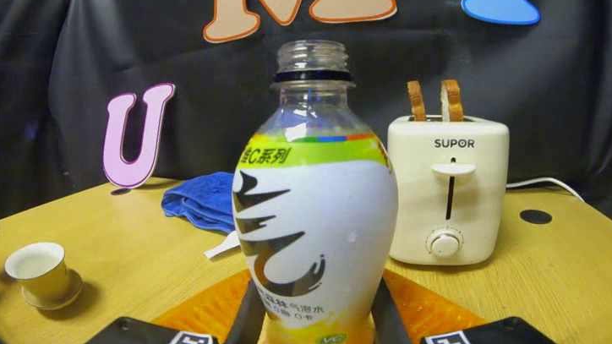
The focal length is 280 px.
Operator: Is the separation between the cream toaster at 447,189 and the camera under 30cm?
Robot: yes
